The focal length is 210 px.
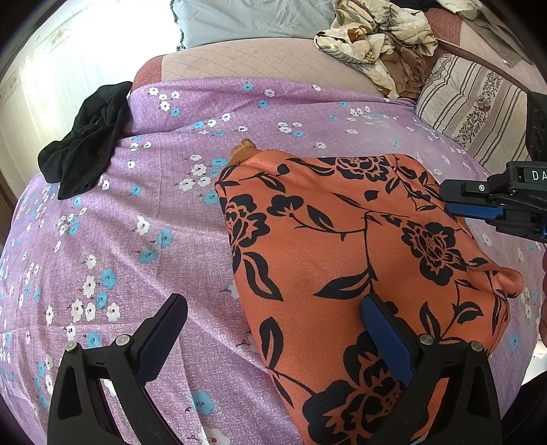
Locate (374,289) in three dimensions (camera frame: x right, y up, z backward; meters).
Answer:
(0.064, -0.035, -0.118)

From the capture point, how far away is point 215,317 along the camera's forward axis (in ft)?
0.539

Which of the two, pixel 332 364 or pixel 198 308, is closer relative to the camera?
pixel 332 364

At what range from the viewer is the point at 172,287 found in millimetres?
184

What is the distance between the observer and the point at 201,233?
0.226 m

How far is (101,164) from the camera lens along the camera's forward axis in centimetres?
30.2

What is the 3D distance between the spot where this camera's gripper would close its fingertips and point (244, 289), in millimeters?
19

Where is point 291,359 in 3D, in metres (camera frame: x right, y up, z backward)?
(0.010, -0.066, -0.097)

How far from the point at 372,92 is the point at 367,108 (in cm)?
9.9

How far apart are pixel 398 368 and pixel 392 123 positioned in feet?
1.786

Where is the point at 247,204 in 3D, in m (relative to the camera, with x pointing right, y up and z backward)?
(-0.022, 0.025, -0.181)

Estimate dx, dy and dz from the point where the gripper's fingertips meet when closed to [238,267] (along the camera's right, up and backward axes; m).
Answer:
(-0.024, 0.011, -0.018)

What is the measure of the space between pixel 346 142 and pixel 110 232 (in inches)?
16.46

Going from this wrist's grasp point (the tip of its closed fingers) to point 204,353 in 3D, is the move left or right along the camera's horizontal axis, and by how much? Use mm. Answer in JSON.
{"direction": "left", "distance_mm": 56}

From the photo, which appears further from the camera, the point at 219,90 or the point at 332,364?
the point at 219,90

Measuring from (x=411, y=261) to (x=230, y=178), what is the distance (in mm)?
187

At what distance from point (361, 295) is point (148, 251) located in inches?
8.56

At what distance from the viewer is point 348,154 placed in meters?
0.330

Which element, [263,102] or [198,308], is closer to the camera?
[198,308]

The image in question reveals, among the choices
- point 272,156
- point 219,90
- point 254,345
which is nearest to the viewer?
point 254,345

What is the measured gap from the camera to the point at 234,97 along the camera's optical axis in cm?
41.8

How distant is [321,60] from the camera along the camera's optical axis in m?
0.423

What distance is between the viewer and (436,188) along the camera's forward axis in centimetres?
19.1

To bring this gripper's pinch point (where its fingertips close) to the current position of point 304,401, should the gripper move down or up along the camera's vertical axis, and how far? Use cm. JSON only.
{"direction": "down", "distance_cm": 5.2}

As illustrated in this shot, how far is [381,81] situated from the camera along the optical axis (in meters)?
0.457

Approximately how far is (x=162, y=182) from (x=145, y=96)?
0.304 meters

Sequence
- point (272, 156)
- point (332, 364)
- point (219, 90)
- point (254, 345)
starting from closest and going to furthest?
point (332, 364), point (254, 345), point (272, 156), point (219, 90)
